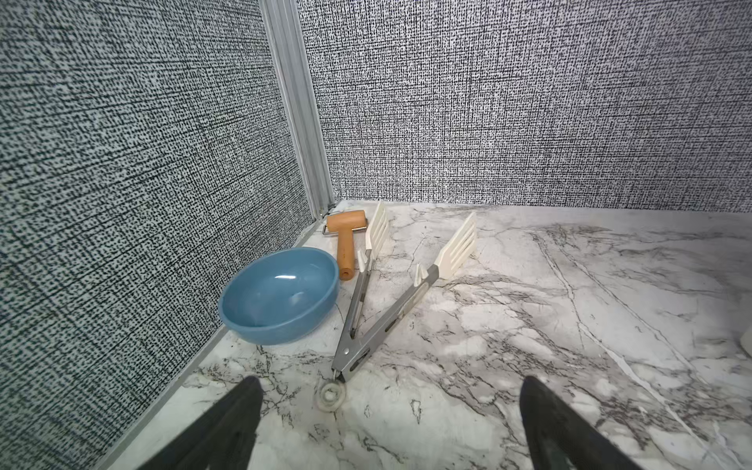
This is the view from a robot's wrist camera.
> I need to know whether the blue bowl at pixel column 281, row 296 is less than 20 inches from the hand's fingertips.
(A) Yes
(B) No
(A)
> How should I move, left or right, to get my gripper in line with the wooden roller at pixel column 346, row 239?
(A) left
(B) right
(A)
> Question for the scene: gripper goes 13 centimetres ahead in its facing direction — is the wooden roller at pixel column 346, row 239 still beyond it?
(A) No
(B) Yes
(B)
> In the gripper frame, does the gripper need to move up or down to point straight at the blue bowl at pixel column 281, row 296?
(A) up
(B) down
(B)
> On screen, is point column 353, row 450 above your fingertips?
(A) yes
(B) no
(B)
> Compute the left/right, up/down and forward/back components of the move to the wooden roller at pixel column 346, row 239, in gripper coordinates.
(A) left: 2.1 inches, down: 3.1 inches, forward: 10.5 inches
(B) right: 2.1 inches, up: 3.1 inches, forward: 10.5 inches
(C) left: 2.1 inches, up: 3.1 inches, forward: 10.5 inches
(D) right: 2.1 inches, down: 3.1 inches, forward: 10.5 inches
(A)
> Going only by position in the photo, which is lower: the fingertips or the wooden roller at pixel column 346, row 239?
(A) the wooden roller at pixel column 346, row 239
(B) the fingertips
(B)
